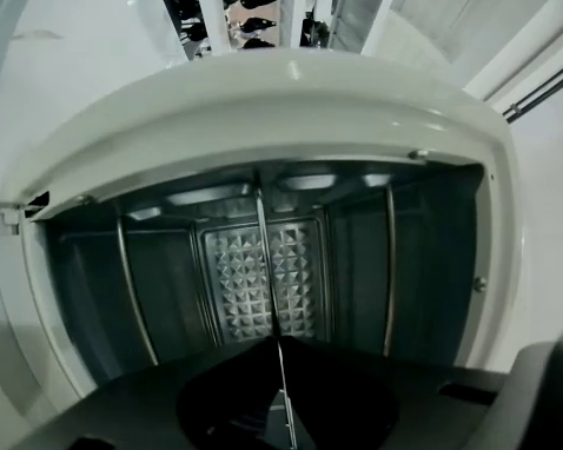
How far does the point at (210, 289) sit from the point at (247, 289)?
(A) 1.9 in
(B) 2.7 in
B

I'd like the distance from the camera to the point at (200, 249).
(A) 11.3 in
(B) 21.4 in
A

Find the distance between the point at (323, 269) and the camera.
(A) 22.6 in
(B) 42.8 in
(C) 11.9 in
C

